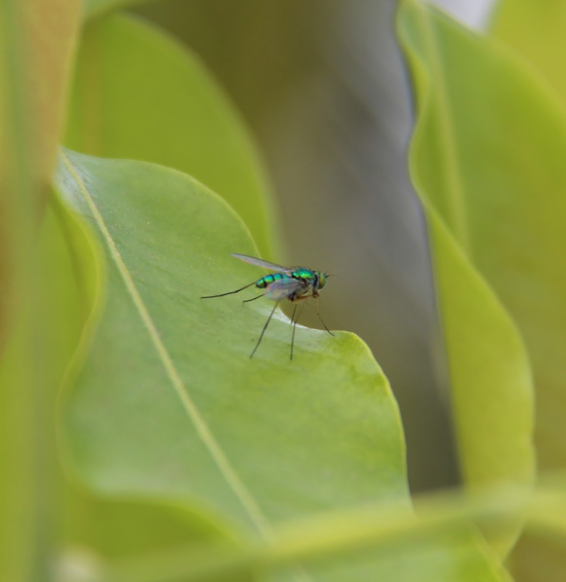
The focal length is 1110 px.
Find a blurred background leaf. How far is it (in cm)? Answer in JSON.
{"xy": [165, 116], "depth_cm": 8.9}
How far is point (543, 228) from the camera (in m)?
0.08
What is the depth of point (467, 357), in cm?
7.2
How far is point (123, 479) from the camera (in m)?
0.05
